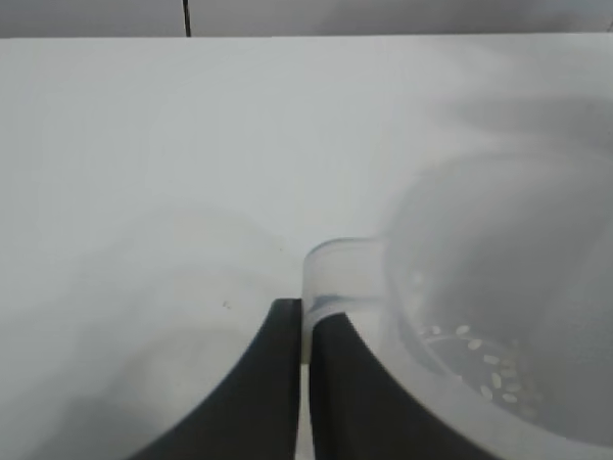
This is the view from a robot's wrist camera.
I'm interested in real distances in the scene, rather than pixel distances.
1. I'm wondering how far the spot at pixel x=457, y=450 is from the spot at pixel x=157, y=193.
about 22 cm
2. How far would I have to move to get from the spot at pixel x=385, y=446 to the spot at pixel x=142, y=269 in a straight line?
about 18 cm
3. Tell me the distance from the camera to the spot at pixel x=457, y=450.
about 7 cm
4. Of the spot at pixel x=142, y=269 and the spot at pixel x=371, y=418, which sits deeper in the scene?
the spot at pixel x=142, y=269
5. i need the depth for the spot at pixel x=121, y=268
about 23 cm
